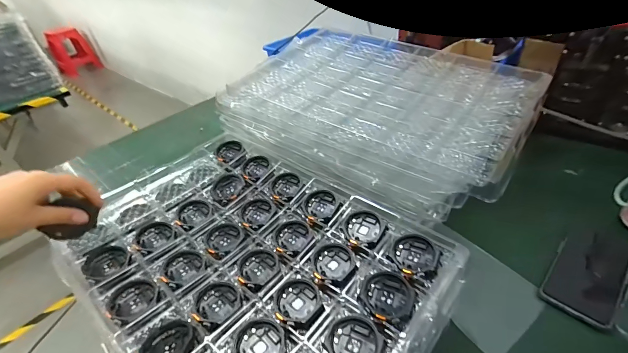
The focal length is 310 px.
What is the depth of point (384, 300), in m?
0.308
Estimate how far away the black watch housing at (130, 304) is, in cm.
34.0
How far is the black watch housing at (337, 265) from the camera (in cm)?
35.9
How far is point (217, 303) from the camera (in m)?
0.327
